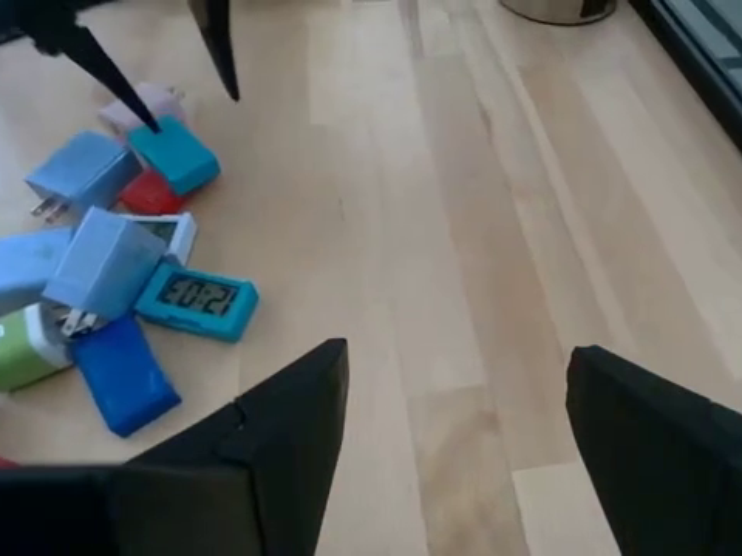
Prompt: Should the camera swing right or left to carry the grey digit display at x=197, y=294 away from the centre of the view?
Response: Right.

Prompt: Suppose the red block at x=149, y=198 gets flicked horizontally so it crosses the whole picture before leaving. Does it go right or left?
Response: Right.

